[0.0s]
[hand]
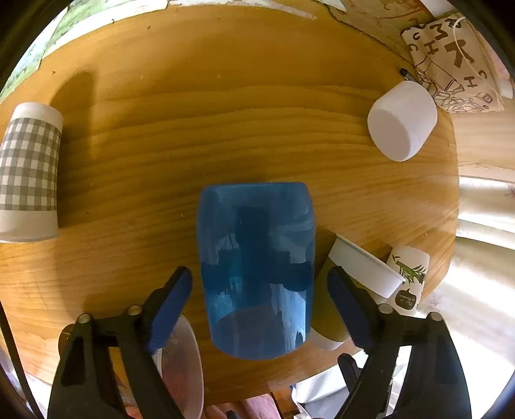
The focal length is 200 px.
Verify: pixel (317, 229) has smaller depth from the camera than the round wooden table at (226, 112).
No.
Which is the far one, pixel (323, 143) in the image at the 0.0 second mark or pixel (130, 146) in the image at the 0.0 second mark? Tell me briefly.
pixel (323, 143) in the image at the 0.0 second mark
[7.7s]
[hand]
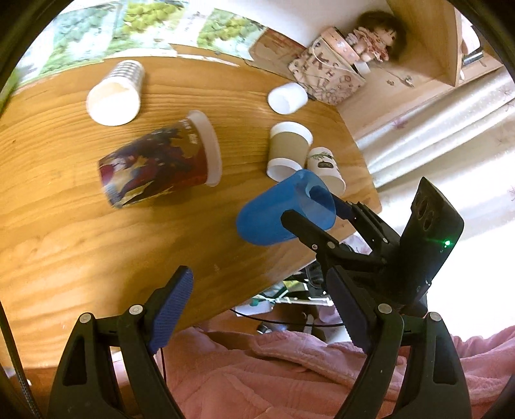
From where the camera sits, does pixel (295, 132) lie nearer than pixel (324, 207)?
No.
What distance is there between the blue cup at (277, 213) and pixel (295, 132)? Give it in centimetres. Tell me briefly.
Looks like 15.9 cm.
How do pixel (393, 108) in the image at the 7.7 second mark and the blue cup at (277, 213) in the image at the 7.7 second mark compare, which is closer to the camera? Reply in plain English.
Looks like the blue cup at (277, 213) in the image at the 7.7 second mark.
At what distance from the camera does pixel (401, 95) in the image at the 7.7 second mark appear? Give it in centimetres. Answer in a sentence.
It's about 40.9 cm away.
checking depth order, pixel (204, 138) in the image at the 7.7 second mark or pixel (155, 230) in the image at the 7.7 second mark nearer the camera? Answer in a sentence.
Pixel (204, 138) in the image at the 7.7 second mark is closest.
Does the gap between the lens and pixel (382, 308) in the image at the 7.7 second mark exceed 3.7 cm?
Yes.
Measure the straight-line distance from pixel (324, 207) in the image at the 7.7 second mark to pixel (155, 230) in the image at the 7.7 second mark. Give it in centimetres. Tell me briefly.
About 18.5 cm, straight-line.
